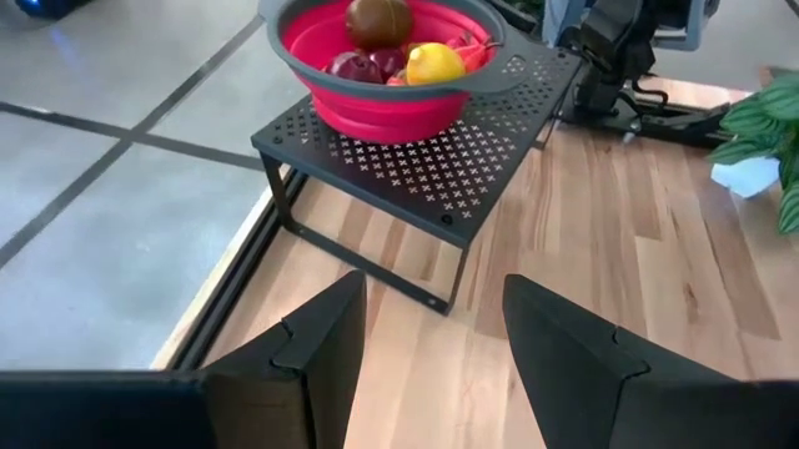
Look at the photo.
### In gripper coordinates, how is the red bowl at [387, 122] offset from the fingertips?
Left: 2.3 centimeters, then up: 2.4 centimeters, then forward: 23.8 centimeters.

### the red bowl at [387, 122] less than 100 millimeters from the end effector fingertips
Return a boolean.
false

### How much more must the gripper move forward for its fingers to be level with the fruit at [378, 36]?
About 31.3 centimeters.

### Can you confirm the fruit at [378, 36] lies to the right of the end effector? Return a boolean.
false

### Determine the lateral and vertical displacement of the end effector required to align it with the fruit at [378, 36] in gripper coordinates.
Left: 3.3 centimeters, then up: 9.5 centimeters.

